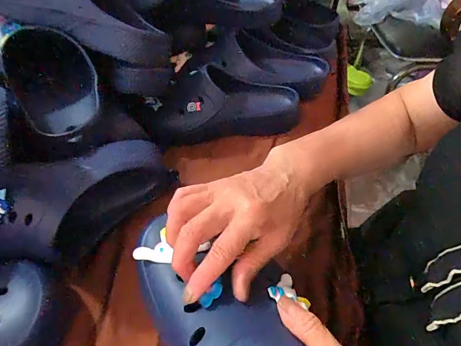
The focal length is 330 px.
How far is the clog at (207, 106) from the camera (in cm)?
50.6
